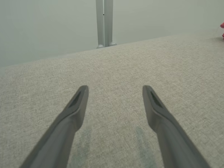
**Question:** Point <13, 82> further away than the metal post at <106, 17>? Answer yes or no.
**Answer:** No.

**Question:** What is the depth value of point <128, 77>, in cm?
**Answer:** 19.1 centimetres.

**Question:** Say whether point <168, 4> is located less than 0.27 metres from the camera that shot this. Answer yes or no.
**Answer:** No.

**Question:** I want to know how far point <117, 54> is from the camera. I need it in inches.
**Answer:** 10.4 inches.

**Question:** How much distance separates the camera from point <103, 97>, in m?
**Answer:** 0.158 metres.

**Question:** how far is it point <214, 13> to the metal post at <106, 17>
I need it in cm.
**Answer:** 77.2 centimetres.

